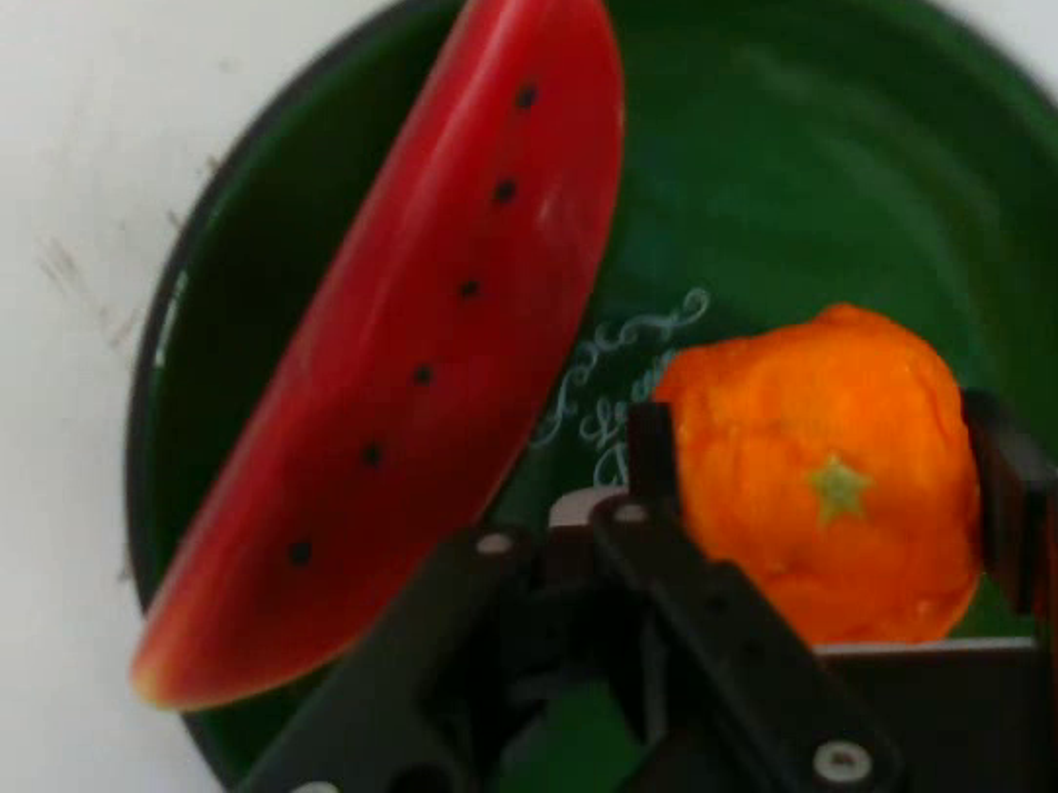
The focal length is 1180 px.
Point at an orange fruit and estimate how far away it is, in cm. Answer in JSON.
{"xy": [830, 471], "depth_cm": 17.0}
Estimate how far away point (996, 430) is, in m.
0.17
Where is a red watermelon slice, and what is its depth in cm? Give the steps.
Pixel: (412, 364)
Opposite edges: (245, 696), (606, 12)
Size in pixels = sqrt((606 - 245)^2 + (696 - 12)^2) = 773 px
Physical size: about 14.0 cm
Depth = focal length * physical size / size in pixels = 1180 * 14.0 / 773 = 21.4 cm
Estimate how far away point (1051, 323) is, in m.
0.25
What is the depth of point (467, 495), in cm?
24.3
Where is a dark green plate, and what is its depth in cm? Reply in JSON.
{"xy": [879, 112], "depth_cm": 25.5}
